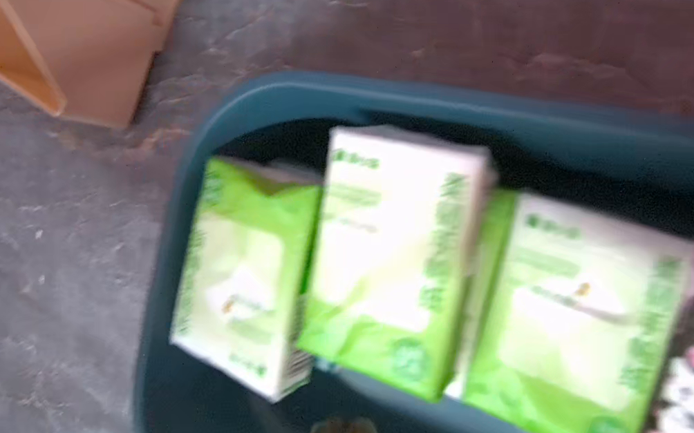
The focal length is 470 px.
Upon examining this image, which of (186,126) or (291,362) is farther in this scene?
(186,126)

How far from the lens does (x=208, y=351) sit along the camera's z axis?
17.9 cm

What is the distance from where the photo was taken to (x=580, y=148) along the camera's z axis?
0.14 m

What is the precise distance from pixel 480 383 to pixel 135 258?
0.691 ft

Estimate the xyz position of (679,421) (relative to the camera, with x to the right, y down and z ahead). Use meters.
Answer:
(0.097, 0.055, 0.141)

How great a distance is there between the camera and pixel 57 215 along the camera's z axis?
1.024 feet

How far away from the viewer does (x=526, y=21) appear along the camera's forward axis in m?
0.19

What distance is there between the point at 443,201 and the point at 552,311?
5.1 centimetres

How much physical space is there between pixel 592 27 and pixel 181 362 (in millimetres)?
207

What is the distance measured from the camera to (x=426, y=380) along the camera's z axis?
14.6 cm

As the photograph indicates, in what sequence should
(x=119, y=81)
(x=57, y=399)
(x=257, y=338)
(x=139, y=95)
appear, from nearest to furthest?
1. (x=257, y=338)
2. (x=119, y=81)
3. (x=139, y=95)
4. (x=57, y=399)

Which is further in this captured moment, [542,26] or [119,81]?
[119,81]

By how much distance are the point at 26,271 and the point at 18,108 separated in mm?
113

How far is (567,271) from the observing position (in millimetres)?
153

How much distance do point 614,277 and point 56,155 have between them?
33.4 cm

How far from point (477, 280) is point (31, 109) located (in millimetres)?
332

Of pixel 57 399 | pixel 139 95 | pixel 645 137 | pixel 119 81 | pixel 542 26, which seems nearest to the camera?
pixel 645 137

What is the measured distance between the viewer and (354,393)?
21.5cm

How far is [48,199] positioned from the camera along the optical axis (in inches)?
12.49

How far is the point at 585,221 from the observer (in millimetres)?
151

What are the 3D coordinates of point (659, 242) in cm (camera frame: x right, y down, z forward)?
(9.5, 0.7, 14.5)

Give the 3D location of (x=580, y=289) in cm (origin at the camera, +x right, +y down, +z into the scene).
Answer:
(7.5, 2.1, 15.2)

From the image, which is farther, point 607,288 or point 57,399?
point 57,399
